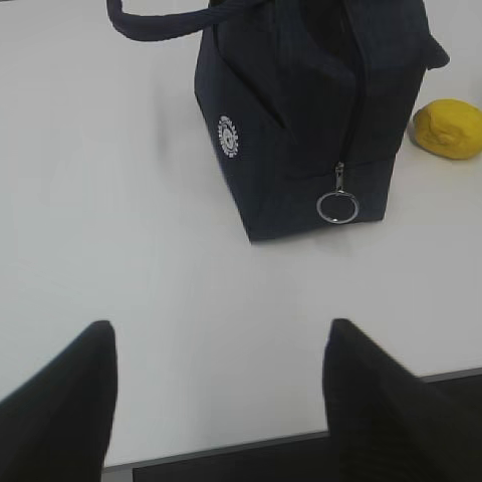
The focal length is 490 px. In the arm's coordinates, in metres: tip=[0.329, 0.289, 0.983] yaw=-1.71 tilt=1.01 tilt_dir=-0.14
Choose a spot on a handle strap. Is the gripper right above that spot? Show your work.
Handle strap: pixel (156, 27)
Going straight down, the gripper lands: below the picture
Error right in the picture: about -0.039 m
Error up in the picture: about 0.253 m
Picture right, in the arm's axes = (cos(yaw), sin(yaw)) = (cos(-1.71), sin(-1.71)) = (-0.139, -0.990)
Picture up, in the arm's axes = (-sin(yaw), cos(yaw)) = (0.990, -0.139)
Move = error right * picture right + error up * picture up = -0.039 * (-0.139, -0.990) + 0.253 * (0.990, -0.139) = (0.256, 0.003) m
Target = tip + move = (0.329, 0.289) + (0.256, 0.003) = (0.585, 0.292) m
Distance to move = sqrt(0.256^2 + 0.003^2) = 0.256 m
Lined up (within 0.02 m)? 0.256 >= 0.02, so no
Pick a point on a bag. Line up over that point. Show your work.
Bag: pixel (307, 84)
Going straight down, the gripper lands: below the picture
Error right in the picture: about 0.057 m
Error up in the picture: about 0.207 m
Picture right, in the arm's axes = (cos(yaw), sin(yaw)) = (cos(-1.71), sin(-1.71)) = (-0.139, -0.990)
Picture up, in the arm's axes = (-sin(yaw), cos(yaw)) = (0.990, -0.139)
Move = error right * picture right + error up * picture up = 0.057 * (-0.139, -0.990) + 0.207 * (0.990, -0.139) = (0.197, -0.085) m
Target = tip + move = (0.329, 0.289) + (0.197, -0.085) = (0.526, 0.204) m
Distance to move = sqrt(0.197^2 + (-0.085)^2) = 0.215 m
Already lined up (within 0.02 m)? 0.215 >= 0.02, so no
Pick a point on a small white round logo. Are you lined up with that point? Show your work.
Small white round logo: pixel (227, 133)
Going straight down, the gripper lands: below the picture
Error right in the picture: about 0.011 m
Error up in the picture: about 0.263 m
Picture right, in the arm's axes = (cos(yaw), sin(yaw)) = (cos(-1.71), sin(-1.71)) = (-0.139, -0.990)
Picture up, in the arm's axes = (-sin(yaw), cos(yaw)) = (0.990, -0.139)
Move = error right * picture right + error up * picture up = 0.011 * (-0.139, -0.990) + 0.263 * (0.990, -0.139) = (0.259, -0.047) m
Target = tip + move = (0.329, 0.289) + (0.259, -0.047) = (0.588, 0.242) m
Distance to move = sqrt(0.259^2 + (-0.047)^2) = 0.263 m
Lined up (within 0.02 m)? 0.263 >= 0.02, so no
